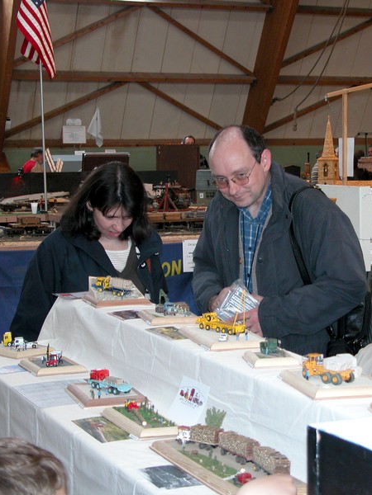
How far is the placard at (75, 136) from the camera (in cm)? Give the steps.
Edges: (62, 135), (86, 135)
Actual span ~ 33.9 cm
Apparent span = 86 - 62 = 24 px
Focal length ~ 1180 px
Depth = focal length * actual span / apparent span = 1180 * 33.9 / 24 = 1666.8 cm
